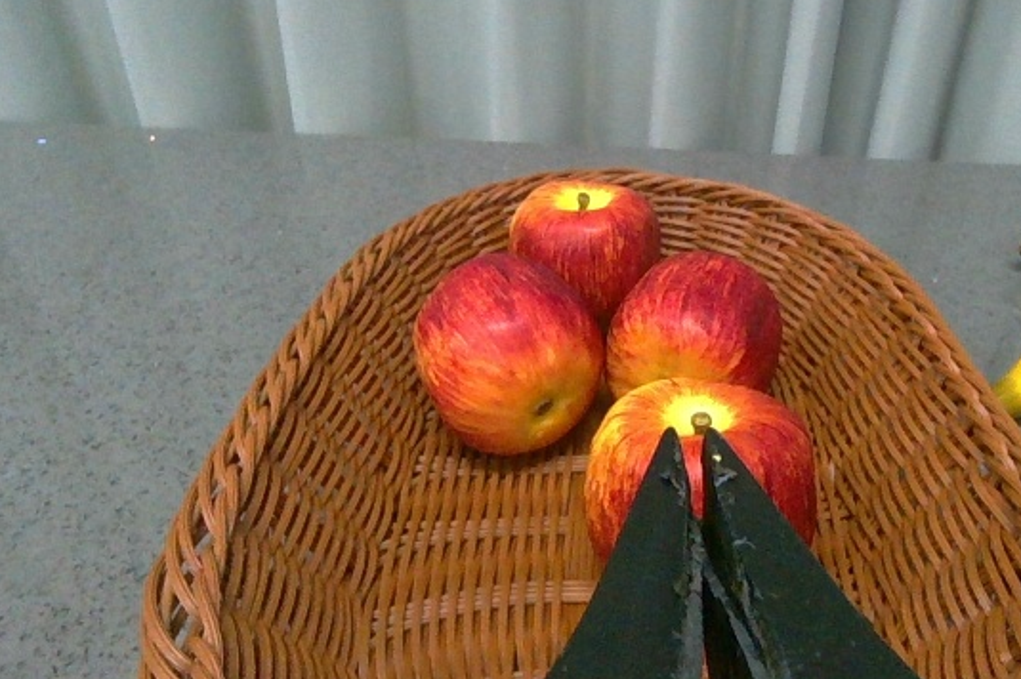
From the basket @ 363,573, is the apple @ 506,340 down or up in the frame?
up
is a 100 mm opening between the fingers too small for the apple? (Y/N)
N.
